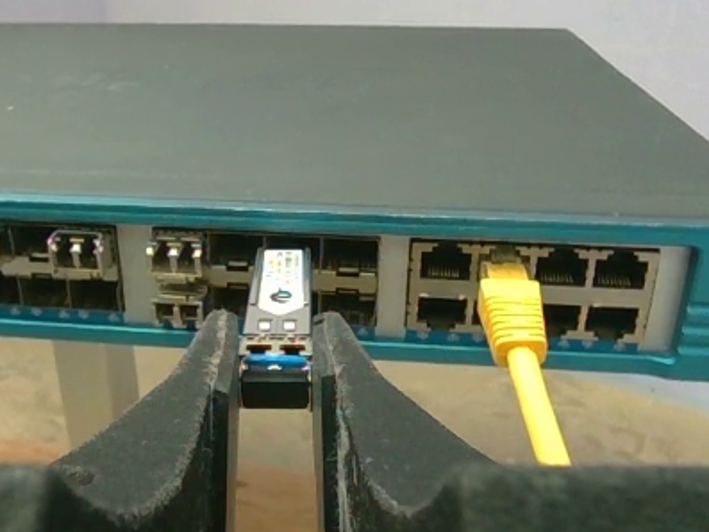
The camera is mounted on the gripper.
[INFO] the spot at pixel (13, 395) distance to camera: 65.5 centimeters
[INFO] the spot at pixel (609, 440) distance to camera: 53.7 centimeters
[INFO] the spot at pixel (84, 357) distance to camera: 35.7 centimeters
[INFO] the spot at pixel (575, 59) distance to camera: 35.5 centimeters
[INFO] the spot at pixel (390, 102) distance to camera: 28.2 centimeters
